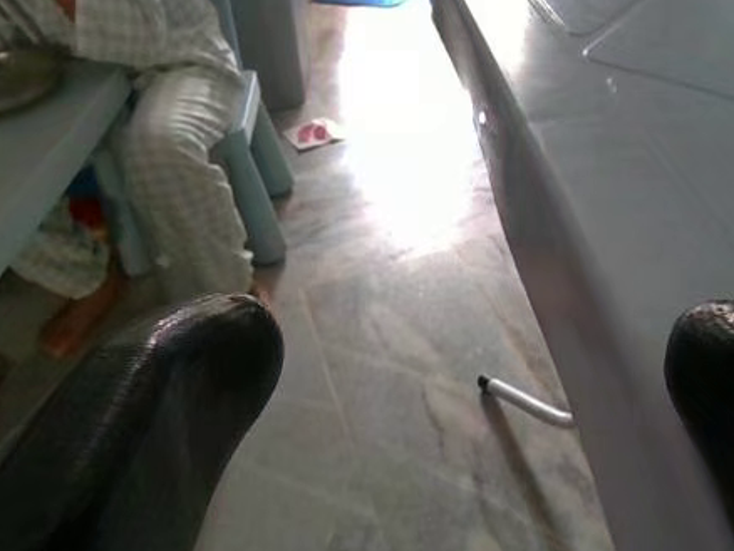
Q1. The spot at (191, 379) or the spot at (113, 49), farther from camera?
A1. The spot at (113, 49).

Q2. In this photo, does the spot at (148, 273) lie less than 300 centimetres from the point the shot was taken from?
A2. Yes.

Q3. What's the straight distance from the spot at (101, 168) over to the spot at (637, 57)?
A3. 93.0 centimetres.

Q4. What is the depth value of the spot at (203, 370)?
A4. 8.4 centimetres.

Q5. is the spot at (637, 57) further away than 30 centimetres from cam
A5. No.

Q6. The spot at (101, 168) — depth?
A6. 102.2 centimetres.

Q7. How far is the spot at (181, 158) from me, looking through this camera?
A7. 91.0 centimetres.

